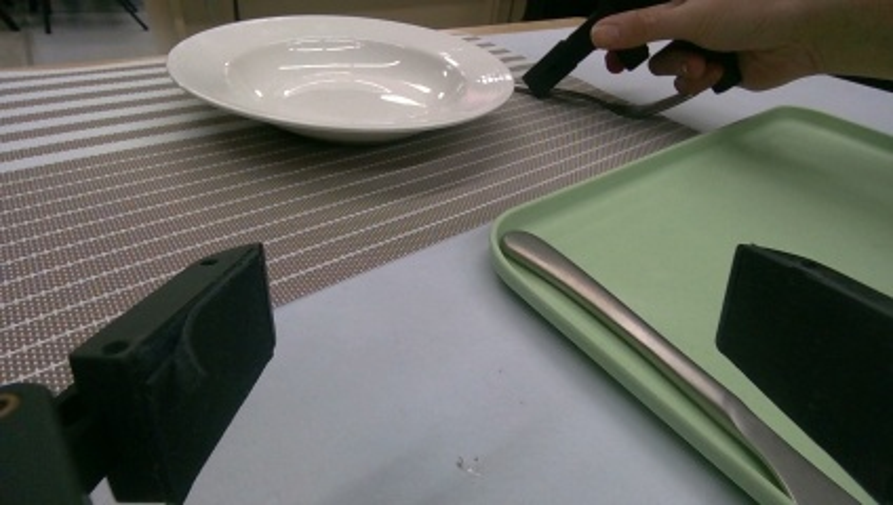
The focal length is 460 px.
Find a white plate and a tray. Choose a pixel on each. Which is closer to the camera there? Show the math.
White plate: pixel (352, 78), depth ≈ 34.1 cm
Tray: pixel (776, 184), depth ≈ 29.5 cm
Depths: 29.5 < 34.1
Answer: tray
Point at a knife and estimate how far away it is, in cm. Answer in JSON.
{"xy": [807, 485], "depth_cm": 12.9}
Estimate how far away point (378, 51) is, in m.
0.36
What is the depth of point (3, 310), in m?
0.16
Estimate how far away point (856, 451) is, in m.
0.07
